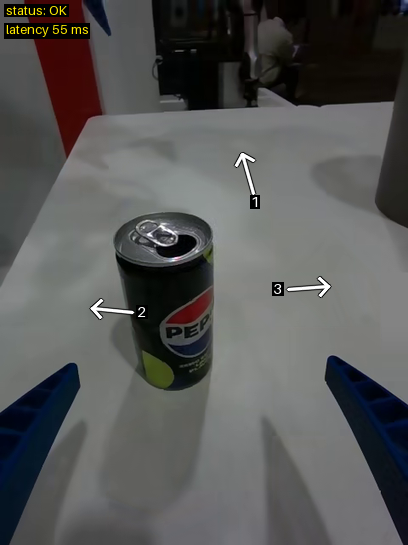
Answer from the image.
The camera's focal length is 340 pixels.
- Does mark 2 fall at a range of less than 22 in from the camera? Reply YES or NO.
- YES.
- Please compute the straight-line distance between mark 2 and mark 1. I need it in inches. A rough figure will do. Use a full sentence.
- Measured point to point, mark 2 and mark 1 are 17 in apart.
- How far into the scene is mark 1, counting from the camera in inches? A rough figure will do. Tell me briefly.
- The photo places mark 1 at a depth of 23 in.
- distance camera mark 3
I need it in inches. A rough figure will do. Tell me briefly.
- The distance from the camera to mark 3 is 12 in.
